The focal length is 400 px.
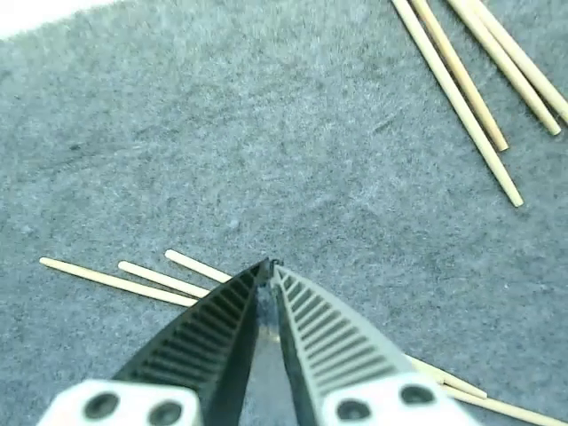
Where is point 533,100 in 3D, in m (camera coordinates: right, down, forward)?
(0.124, -0.057, 0.199)

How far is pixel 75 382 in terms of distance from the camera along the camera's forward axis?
24.7 centimetres

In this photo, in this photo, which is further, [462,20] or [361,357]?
[462,20]

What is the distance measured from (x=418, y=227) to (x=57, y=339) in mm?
224

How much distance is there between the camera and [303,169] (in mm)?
220

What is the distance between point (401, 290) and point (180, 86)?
0.546 ft

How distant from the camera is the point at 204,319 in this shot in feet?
0.343

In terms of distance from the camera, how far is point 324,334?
0.098 metres

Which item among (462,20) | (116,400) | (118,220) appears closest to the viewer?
(116,400)

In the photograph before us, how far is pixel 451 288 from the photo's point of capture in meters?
0.213

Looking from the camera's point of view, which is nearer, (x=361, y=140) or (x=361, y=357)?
(x=361, y=357)

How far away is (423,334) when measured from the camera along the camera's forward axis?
21.7 cm

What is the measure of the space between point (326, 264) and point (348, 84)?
98 mm

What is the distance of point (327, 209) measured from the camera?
0.220 meters

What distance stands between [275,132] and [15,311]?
0.638ft

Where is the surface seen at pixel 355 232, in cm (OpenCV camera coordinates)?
(3.9, 0.9, 21.9)

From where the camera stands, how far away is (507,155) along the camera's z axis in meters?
0.205

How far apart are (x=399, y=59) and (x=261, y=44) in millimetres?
74

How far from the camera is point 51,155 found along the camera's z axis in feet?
0.785

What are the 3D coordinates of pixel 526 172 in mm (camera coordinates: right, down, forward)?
(123, -22, 204)

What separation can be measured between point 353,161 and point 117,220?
141mm

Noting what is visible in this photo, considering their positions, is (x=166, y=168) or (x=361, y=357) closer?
(x=361, y=357)

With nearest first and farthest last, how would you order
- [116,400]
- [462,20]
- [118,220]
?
[116,400] → [462,20] → [118,220]
